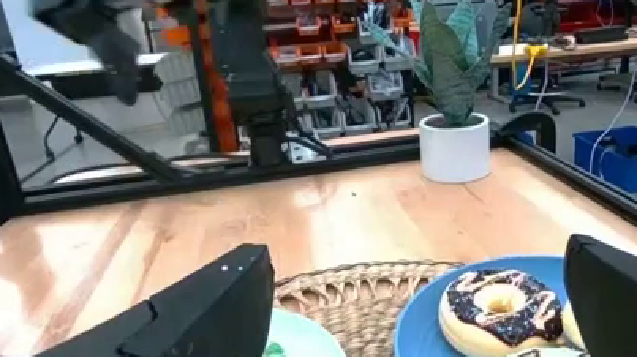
(1) what depth is pixel 260,201 at
Use feet. Digits only.
Solution: 2.2
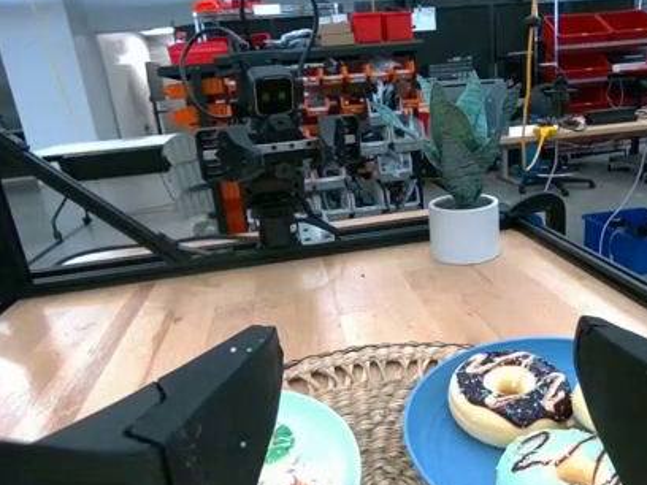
(2) what depth is pixel 405,99 at
Use feet. Digits only.
Solution: 7.1
